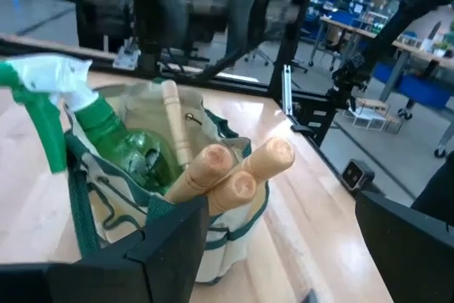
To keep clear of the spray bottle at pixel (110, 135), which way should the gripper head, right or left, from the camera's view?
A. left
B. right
B
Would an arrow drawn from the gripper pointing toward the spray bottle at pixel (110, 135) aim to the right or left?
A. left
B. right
A
